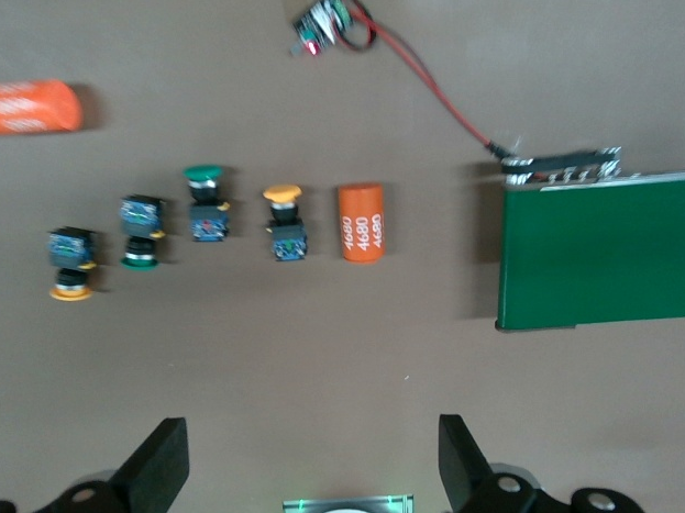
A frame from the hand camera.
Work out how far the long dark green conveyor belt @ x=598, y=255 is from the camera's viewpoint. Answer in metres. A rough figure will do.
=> 0.42 metres
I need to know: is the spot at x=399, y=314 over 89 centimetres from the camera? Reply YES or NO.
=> NO
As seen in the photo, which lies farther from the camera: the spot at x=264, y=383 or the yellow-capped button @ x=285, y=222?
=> the spot at x=264, y=383
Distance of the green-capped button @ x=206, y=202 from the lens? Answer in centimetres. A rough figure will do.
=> 45 centimetres
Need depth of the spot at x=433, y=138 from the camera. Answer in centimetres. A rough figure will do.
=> 45 centimetres
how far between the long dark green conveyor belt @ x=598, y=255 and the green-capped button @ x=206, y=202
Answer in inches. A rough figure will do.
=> 16 inches
